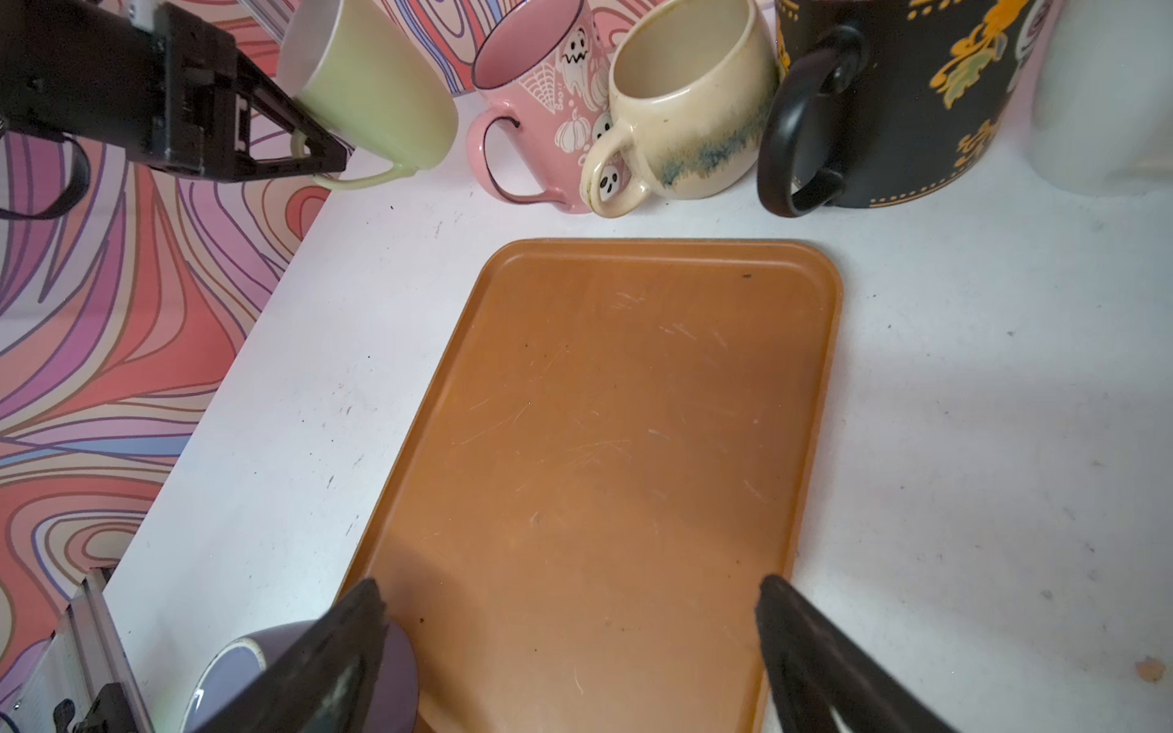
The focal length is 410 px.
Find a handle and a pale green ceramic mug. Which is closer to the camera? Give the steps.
Handle: at (825, 72), depth ≈ 16.4 cm
Pale green ceramic mug: at (352, 67), depth ≈ 24.0 cm
Compare the depths: 16.4 < 24.0
Answer: handle
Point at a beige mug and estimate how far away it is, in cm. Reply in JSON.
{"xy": [702, 141], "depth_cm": 23.5}
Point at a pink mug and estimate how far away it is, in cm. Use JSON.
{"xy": [539, 67], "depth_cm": 24.3}
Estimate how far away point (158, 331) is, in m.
0.55
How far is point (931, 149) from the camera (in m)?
0.20
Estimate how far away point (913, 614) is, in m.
0.17
